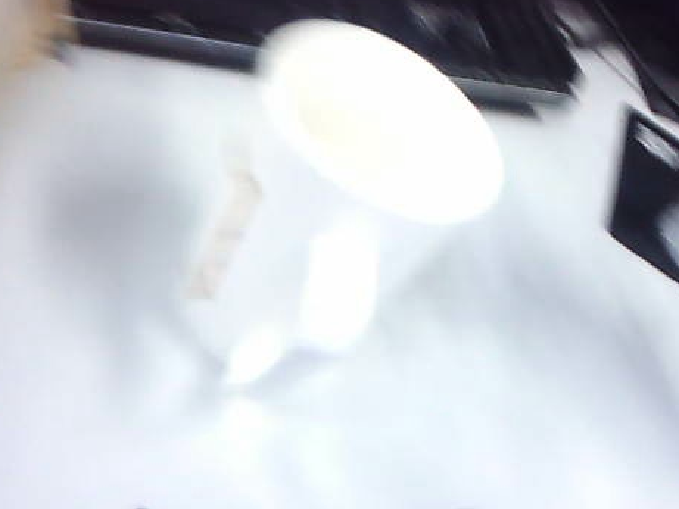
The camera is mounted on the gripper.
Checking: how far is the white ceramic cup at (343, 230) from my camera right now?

19.3 cm

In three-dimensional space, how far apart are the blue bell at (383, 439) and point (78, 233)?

I don't see any blue bell in this image.

